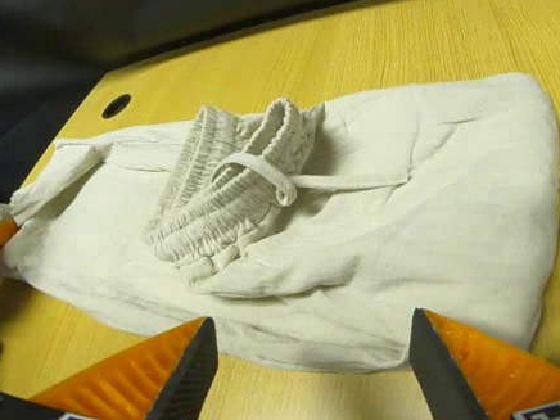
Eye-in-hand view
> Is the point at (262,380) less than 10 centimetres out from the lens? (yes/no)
No
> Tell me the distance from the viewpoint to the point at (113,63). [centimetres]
64.6 centimetres
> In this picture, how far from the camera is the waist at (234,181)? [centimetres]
25.9 centimetres
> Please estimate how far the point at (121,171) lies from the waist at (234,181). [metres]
0.233 metres
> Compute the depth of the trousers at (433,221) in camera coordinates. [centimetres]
20.9 centimetres
